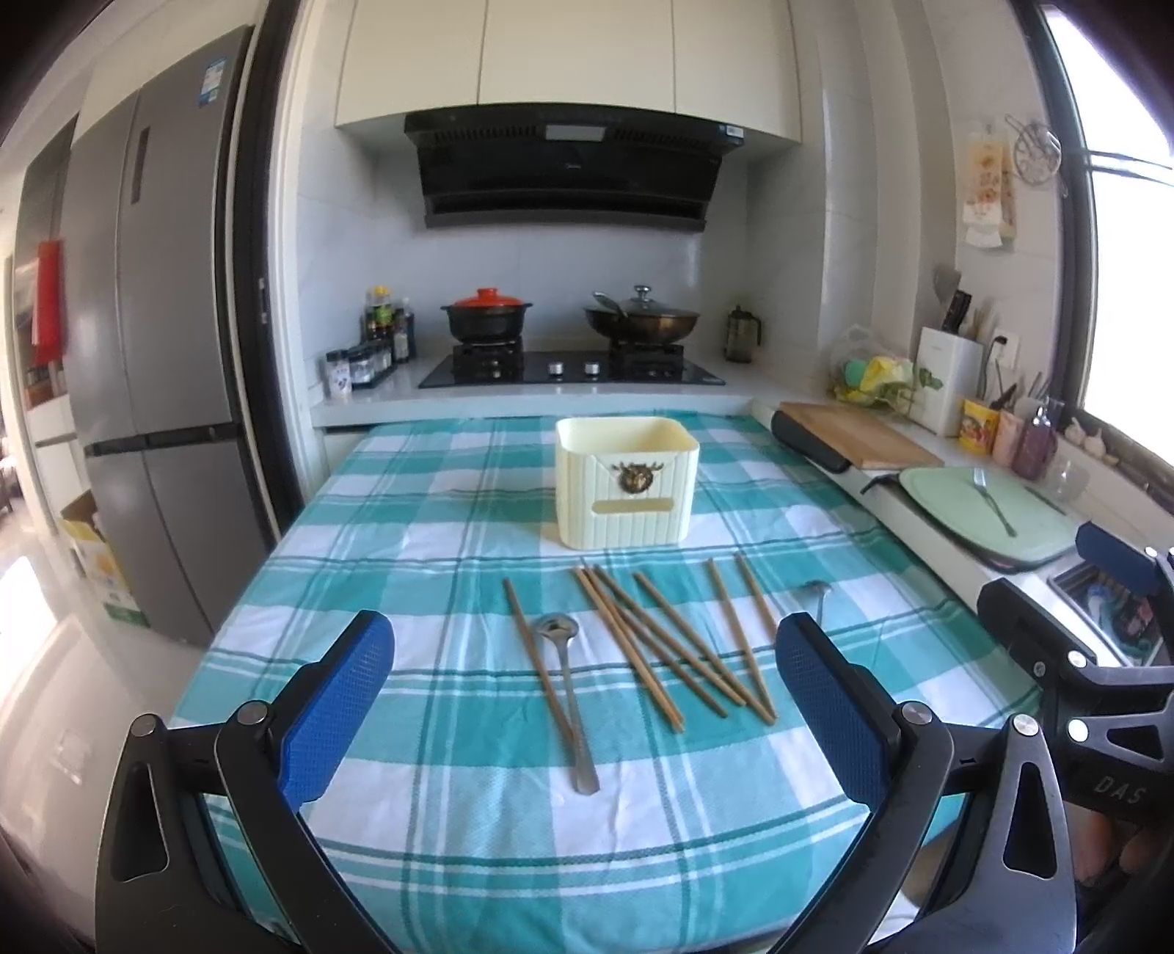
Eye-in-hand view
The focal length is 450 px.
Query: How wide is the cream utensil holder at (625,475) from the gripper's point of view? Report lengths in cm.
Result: 16.2 cm
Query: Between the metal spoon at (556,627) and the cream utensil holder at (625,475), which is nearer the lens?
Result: the metal spoon
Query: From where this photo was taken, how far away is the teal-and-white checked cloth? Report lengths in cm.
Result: 23.2 cm
